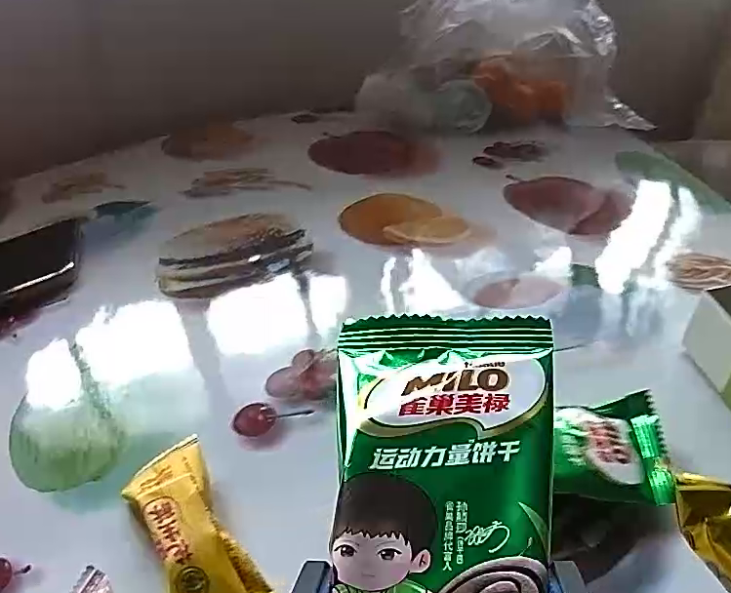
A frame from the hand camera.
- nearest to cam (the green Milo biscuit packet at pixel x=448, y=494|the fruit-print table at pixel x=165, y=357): the green Milo biscuit packet
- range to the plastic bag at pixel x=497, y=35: 0.437 metres
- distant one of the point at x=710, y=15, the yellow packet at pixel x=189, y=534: the point at x=710, y=15
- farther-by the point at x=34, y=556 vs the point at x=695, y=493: 0.066 metres
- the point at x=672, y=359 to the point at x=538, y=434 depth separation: 0.149 metres
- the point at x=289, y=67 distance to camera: 0.531 metres
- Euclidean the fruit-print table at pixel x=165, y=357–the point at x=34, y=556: 0.114 metres
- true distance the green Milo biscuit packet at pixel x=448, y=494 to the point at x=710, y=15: 0.772 metres
